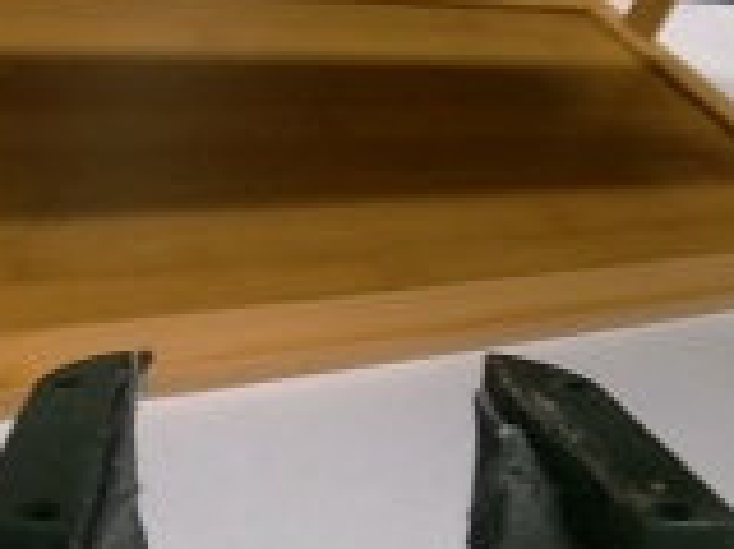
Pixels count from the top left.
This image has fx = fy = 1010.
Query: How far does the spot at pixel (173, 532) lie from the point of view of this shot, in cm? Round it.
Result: 22
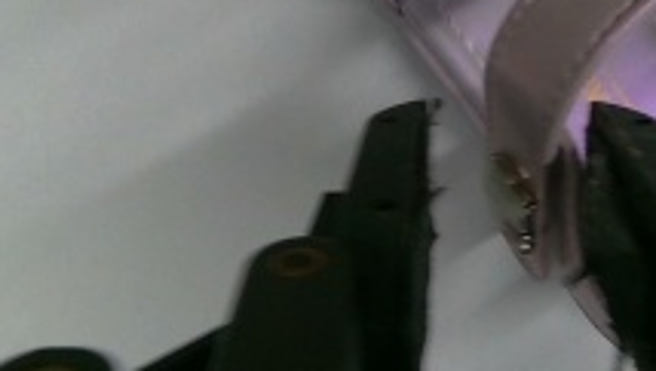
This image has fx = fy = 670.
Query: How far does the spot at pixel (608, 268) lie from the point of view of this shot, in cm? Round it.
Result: 8
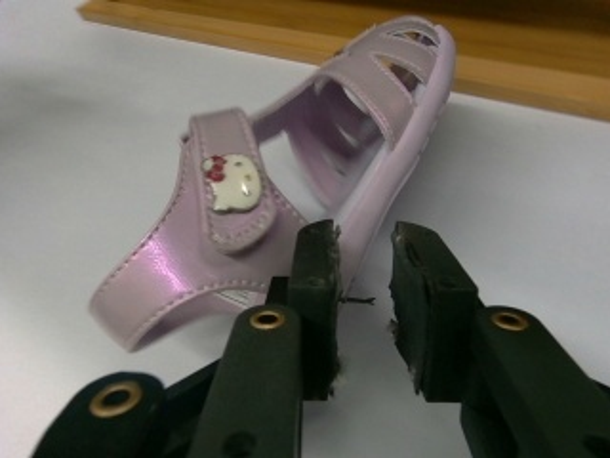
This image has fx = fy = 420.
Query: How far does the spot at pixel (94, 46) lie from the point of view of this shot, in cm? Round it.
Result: 34
